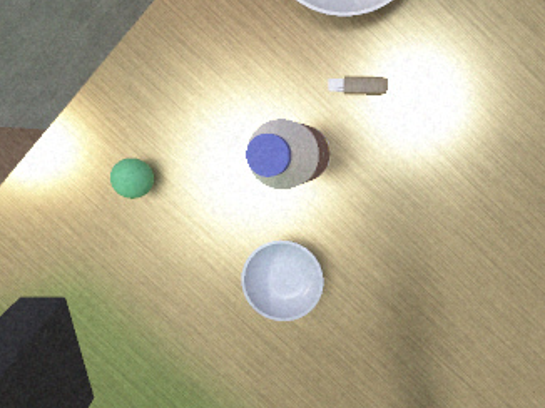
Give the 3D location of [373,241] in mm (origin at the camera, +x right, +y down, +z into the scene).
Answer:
(102, 38, 553)

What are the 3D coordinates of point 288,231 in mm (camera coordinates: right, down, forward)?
(17, 28, 570)

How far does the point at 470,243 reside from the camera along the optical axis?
534 millimetres

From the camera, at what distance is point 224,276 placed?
588mm

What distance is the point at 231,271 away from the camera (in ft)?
1.923

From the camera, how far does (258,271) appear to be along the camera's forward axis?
0.574m

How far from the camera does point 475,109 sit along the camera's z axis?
52.1 cm

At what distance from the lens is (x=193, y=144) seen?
22.88 inches

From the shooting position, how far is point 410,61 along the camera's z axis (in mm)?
530

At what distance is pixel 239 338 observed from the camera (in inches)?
23.29
